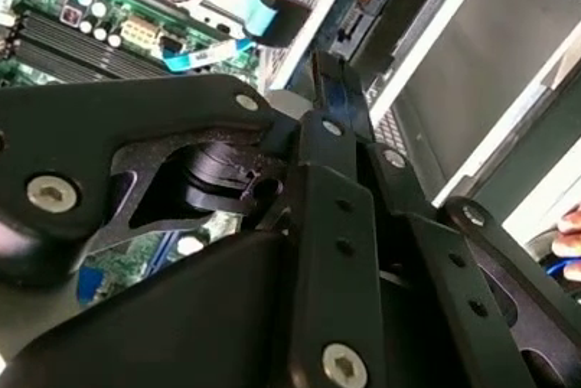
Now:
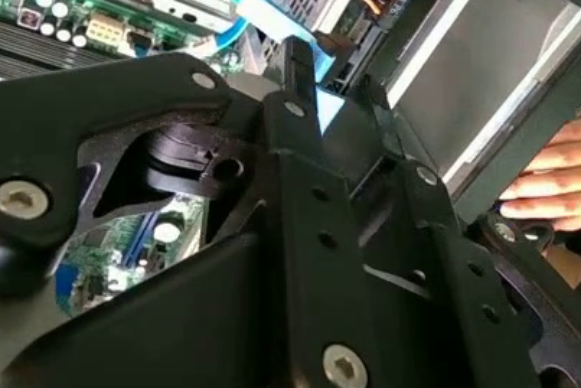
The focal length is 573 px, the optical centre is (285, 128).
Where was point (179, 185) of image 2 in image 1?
moved
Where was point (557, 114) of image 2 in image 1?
[566, 128]
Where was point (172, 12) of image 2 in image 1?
[207, 21]
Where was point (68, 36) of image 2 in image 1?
[104, 35]
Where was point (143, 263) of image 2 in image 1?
hidden
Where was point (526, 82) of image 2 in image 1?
[533, 89]
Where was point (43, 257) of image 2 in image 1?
on the gripper
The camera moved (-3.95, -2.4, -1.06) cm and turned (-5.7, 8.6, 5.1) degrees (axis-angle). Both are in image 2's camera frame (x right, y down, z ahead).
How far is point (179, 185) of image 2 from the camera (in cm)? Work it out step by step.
In image 1: it moved, so can't triangulate
Depth by eye ~ 10.9 cm
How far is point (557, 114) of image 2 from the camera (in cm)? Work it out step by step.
In image 1: (566, 128)
Lens distortion: small
Without the rotation = (566, 128) rotated by (5.7, -8.6, -5.1) degrees = (464, 52)
Shift in x = 464 - 557 = -93 px
Pixels from centre = 464 - 285 = 179 px
Depth = (focal length * move right - pixels from centre * move ahead) / shift = (573 * (-3.95) - 179 * (-1.06)) / (-93) = (-2263.35 - (-189.74)) / (-93) = -2073.61 / (-93) = 22.3 cm
